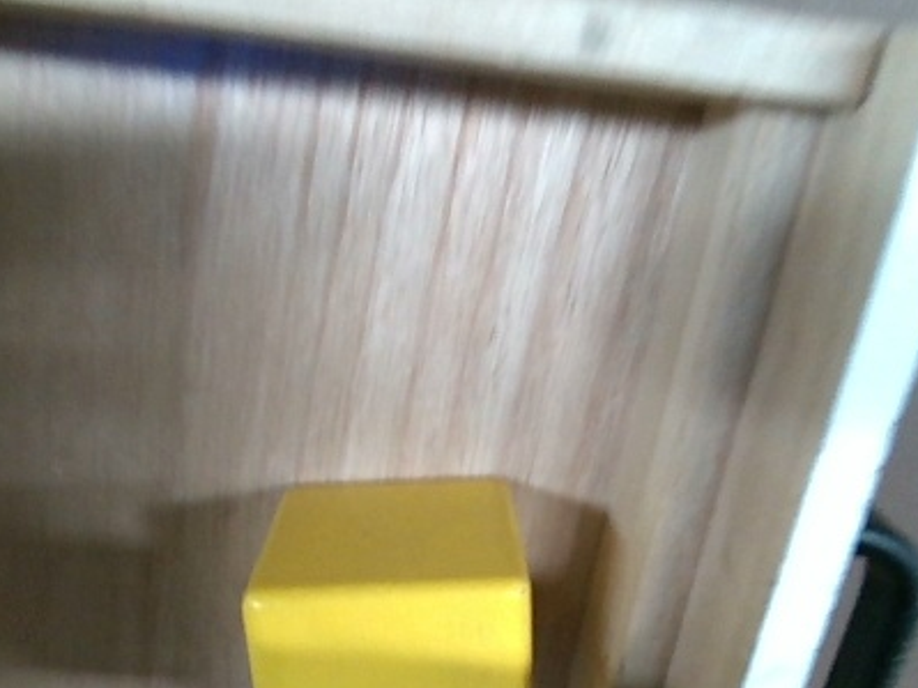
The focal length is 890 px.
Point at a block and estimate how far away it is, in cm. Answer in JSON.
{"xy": [387, 622], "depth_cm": 15.0}
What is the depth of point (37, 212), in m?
0.173
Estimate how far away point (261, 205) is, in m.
0.171
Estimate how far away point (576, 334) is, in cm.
17.8
